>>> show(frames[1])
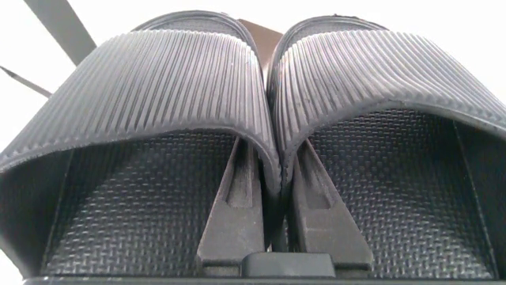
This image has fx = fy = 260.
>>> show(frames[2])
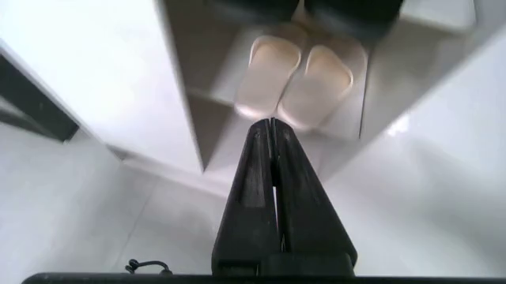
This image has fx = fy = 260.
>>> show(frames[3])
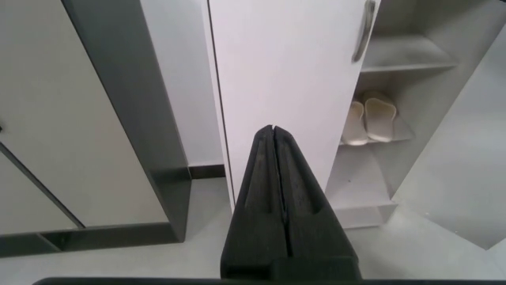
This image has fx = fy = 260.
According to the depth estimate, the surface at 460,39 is 20.4 in from the camera.
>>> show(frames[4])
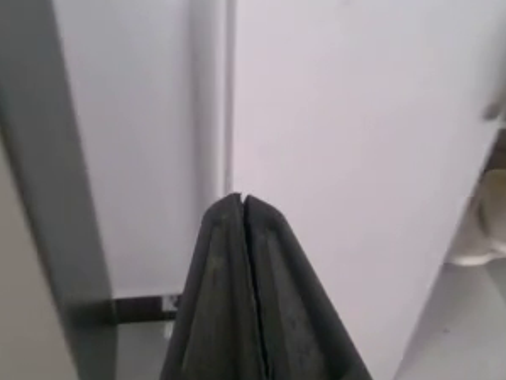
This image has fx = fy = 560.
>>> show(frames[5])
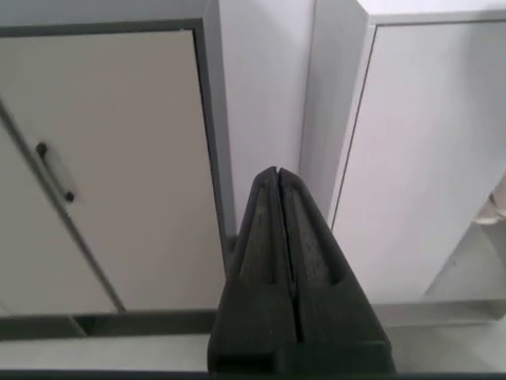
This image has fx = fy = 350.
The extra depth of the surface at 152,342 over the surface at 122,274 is 9.0 in.
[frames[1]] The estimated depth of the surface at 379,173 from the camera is 4.7 in.
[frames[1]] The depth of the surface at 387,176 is 4.7 in.
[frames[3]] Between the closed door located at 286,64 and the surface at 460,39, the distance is 15.0 in.
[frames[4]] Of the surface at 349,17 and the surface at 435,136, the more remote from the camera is the surface at 435,136.
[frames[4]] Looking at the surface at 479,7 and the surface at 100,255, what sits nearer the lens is the surface at 479,7.
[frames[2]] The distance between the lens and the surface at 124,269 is 26.6 in.
